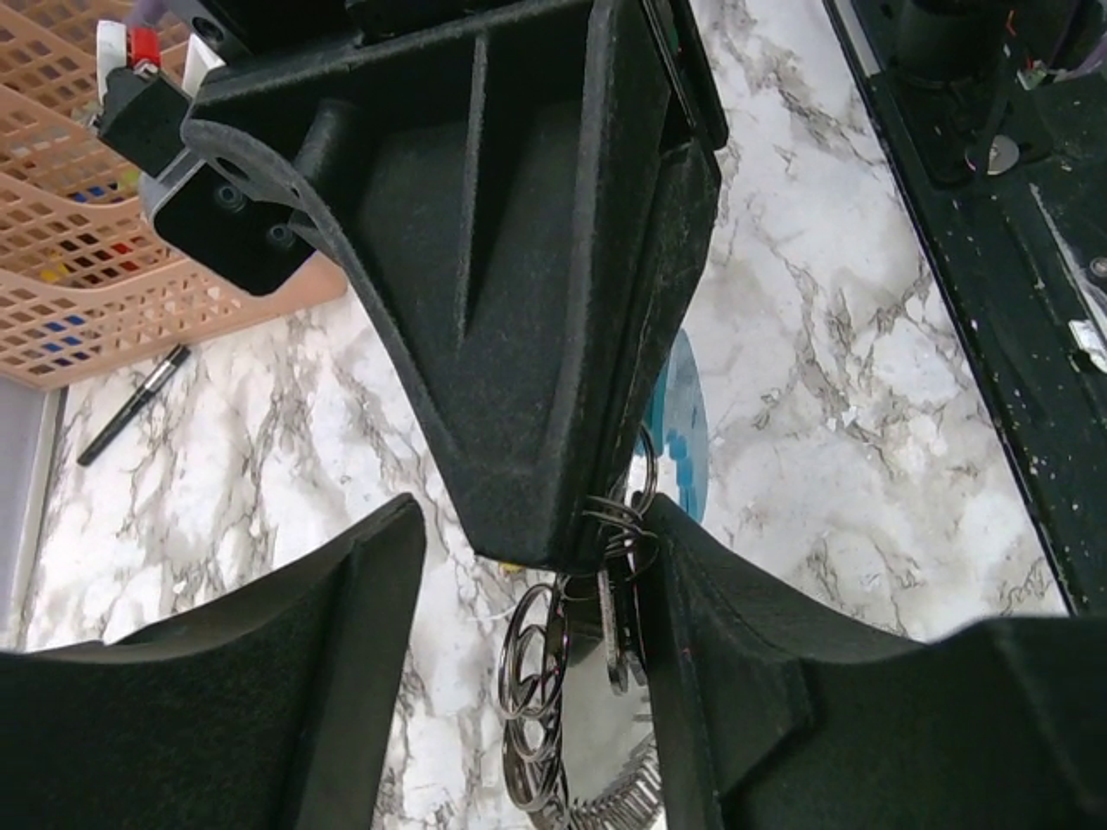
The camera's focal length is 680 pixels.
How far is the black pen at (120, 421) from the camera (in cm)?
56.9
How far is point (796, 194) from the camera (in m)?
0.467
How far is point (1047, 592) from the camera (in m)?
0.347
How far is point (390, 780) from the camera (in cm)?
41.0
